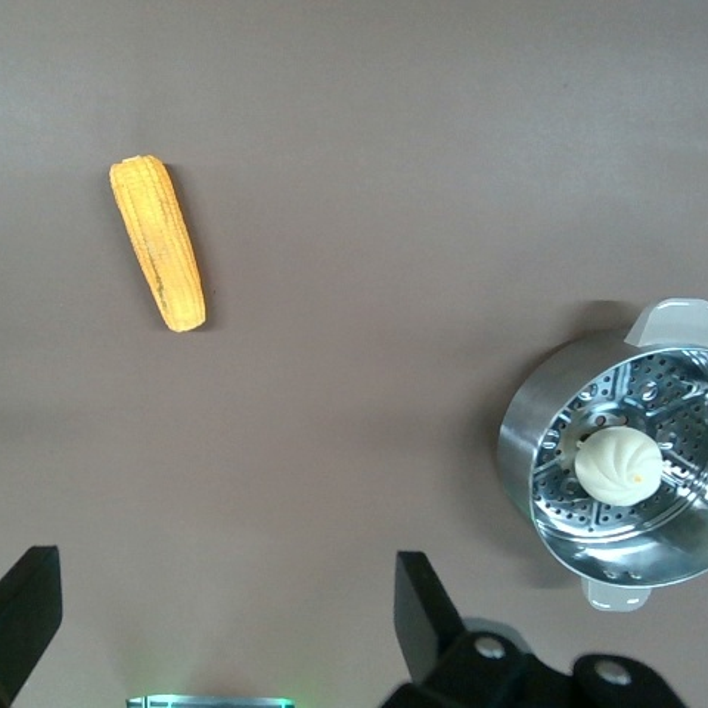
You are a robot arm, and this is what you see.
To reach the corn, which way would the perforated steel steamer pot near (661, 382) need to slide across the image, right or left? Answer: Left.
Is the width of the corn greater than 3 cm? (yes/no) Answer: Yes.
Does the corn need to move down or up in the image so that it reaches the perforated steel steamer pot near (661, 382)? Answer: Down.
